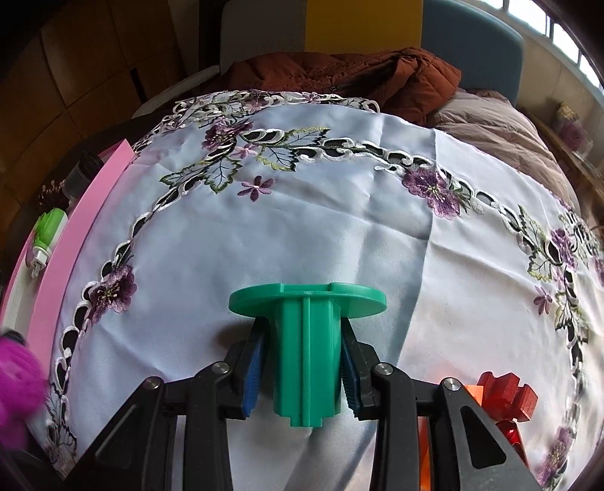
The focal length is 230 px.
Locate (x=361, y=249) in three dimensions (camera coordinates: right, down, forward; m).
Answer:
(0.039, -0.009, 0.143)

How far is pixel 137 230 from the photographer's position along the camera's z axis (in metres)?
0.167

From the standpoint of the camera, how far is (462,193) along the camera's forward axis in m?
0.171

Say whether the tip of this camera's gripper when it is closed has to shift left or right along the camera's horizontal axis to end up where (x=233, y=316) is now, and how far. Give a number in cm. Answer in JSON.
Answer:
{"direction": "left", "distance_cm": 3.8}

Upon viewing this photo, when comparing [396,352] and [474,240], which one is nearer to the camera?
[396,352]

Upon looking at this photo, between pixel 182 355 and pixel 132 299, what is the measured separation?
5.7 cm

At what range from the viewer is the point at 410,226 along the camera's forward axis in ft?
0.498

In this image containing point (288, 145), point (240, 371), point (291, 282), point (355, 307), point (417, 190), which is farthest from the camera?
point (288, 145)

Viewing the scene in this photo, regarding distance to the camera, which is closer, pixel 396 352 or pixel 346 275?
pixel 396 352

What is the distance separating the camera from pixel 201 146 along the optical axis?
0.223m

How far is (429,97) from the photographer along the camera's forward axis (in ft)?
1.077

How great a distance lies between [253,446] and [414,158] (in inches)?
10.21

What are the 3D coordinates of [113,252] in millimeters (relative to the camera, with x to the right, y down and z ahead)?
(-167, -11, 158)

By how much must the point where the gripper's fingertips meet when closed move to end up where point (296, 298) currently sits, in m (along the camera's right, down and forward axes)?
(-0.003, -0.022, -0.035)

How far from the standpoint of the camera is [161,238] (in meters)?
0.150

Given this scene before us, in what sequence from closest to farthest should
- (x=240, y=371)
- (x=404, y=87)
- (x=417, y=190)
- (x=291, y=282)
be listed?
(x=240, y=371)
(x=291, y=282)
(x=417, y=190)
(x=404, y=87)

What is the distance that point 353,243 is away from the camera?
14.6cm

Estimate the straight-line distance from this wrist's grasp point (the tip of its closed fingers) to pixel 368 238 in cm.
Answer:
7.1

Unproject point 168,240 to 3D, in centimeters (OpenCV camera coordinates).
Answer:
(-9.6, -1.7, 14.9)

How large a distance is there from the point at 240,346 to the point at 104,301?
12.4 centimetres

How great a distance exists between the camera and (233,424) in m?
0.093

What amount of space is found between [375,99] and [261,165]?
0.360 metres

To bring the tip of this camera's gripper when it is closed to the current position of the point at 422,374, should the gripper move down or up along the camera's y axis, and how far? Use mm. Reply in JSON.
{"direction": "down", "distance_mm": 23}

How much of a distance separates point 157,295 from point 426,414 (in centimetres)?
15.6

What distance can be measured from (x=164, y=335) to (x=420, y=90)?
0.552 metres

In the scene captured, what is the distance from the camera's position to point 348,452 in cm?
8.5

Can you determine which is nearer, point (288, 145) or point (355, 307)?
point (355, 307)
